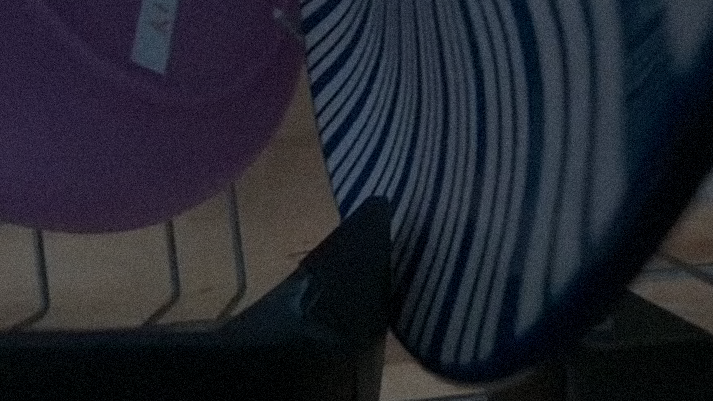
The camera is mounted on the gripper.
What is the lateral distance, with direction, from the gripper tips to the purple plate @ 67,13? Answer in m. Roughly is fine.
0.09 metres to the left.
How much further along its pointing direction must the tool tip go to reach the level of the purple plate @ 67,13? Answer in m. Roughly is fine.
About 0.04 metres.
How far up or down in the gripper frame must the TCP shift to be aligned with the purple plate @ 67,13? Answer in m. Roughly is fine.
0.04 metres up.
